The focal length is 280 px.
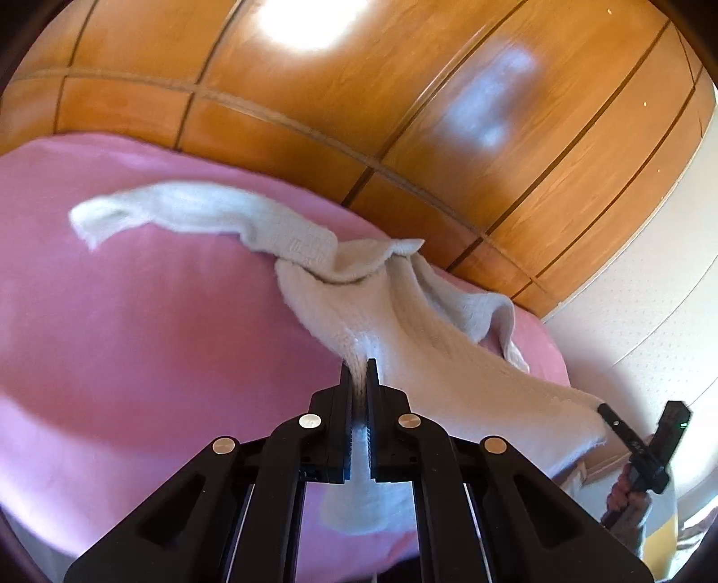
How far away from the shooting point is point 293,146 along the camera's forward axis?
0.441m

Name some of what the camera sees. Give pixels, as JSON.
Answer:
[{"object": "plain pale wall", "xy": [651, 292]}]

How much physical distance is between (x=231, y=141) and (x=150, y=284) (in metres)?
0.322

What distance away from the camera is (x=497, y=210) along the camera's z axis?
579 millimetres

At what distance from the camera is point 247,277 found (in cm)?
31.5

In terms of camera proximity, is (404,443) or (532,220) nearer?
(404,443)

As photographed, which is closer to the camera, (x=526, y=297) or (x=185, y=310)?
(x=185, y=310)

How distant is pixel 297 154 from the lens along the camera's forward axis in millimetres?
454

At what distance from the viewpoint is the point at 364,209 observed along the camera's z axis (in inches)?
21.85

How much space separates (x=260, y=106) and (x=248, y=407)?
45.3 cm

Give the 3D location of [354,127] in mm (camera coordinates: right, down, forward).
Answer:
(-7, -303, 429)

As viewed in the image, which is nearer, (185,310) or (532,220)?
(185,310)

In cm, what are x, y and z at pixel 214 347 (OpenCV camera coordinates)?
(-14.0, 5.0, 24.0)

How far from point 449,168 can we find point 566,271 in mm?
658

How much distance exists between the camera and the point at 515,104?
0.381 metres

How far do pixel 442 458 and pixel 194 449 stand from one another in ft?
0.687

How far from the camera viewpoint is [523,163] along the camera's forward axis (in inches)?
18.82

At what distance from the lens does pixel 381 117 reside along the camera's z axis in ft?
1.370
